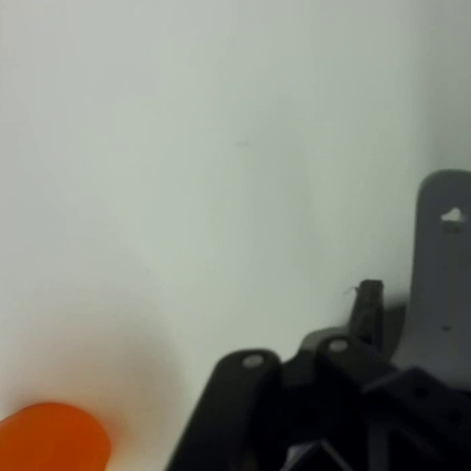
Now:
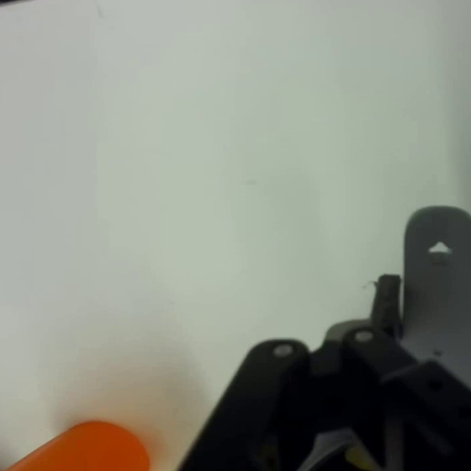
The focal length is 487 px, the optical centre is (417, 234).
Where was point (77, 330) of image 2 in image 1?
[37, 300]
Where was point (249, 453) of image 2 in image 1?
on the gripper
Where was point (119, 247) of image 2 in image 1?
[91, 209]
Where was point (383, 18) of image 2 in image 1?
out of view
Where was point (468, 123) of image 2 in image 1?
out of view
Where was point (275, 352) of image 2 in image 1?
on the gripper
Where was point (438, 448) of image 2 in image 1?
on the gripper
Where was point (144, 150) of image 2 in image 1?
[128, 103]
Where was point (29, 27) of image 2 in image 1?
out of view
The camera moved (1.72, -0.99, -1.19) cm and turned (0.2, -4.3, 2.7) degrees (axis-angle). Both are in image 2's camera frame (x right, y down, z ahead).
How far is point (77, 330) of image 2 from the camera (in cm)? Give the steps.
In image 1: (37, 300)
Lens distortion: small
Corrected for the turn = (37, 300) rotated by (-0.2, 4.3, -2.7) degrees = (96, 314)
Disparity in x = 96 - 77 = 19 px
Pixels from centre = 96 - 417 = -321 px
Depth = (focal length * move right - pixels from centre * move ahead) / disparity = (487 * 1.72 - (-321) * (-1.19)) / 19 = (837.64 - 381.99) / 19 = 455.65 / 19 = 24.0 cm
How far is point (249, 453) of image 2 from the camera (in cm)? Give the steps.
In image 1: it moves with the camera, so can't triangulate
Depth ~ 8.3 cm
